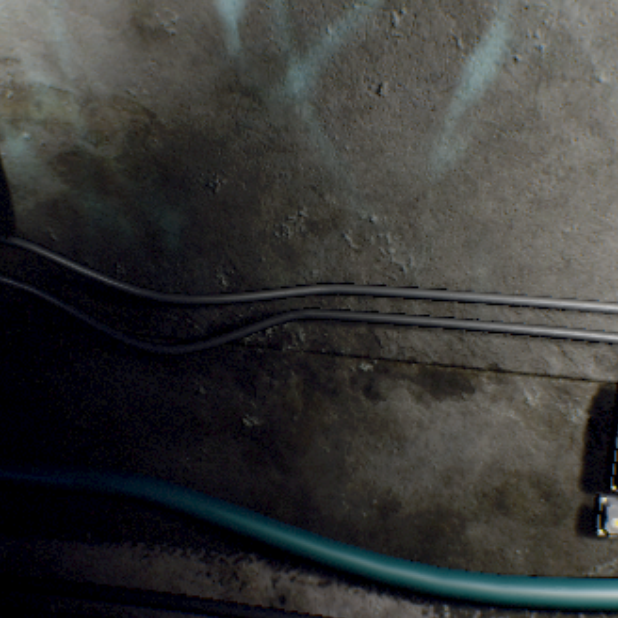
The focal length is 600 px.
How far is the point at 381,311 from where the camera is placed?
237 cm

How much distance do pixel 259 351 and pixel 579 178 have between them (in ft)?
4.37

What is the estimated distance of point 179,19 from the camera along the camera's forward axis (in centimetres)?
195

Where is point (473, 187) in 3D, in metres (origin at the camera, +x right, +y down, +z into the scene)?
(0.57, -0.42, 2.13)

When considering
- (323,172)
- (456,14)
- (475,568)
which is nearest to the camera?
(456,14)

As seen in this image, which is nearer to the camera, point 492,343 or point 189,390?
point 492,343

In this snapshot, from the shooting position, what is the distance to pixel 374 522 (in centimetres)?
246

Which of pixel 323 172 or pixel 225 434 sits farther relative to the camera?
pixel 225 434

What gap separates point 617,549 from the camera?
7.57ft

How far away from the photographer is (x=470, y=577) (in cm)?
227

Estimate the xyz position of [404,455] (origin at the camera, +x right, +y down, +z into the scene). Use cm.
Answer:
(38, 60, 243)

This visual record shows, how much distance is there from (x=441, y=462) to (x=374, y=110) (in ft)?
4.48

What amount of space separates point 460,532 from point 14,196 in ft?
7.16

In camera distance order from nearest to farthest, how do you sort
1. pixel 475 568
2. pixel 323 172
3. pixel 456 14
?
1. pixel 456 14
2. pixel 323 172
3. pixel 475 568

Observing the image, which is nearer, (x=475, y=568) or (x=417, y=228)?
(x=417, y=228)

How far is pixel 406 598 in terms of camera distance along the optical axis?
2432 millimetres

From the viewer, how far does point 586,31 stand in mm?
1809

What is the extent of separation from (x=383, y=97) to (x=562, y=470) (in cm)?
155

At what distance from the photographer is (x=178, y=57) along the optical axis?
2.02 m

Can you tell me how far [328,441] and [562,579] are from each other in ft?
3.31

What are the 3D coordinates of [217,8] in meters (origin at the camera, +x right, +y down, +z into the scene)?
(-0.29, -0.93, 1.92)

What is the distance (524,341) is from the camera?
7.55 ft

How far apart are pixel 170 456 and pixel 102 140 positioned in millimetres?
1285
